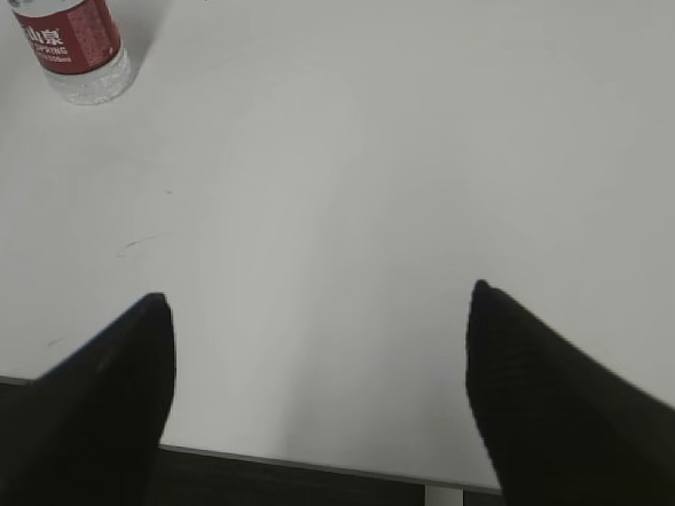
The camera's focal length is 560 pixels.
Locate a red-labelled bottle and estimate the distance from the camera (metres). (65, 25), 0.379m
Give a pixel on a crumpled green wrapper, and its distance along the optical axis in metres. I can't find the crumpled green wrapper in this picture.
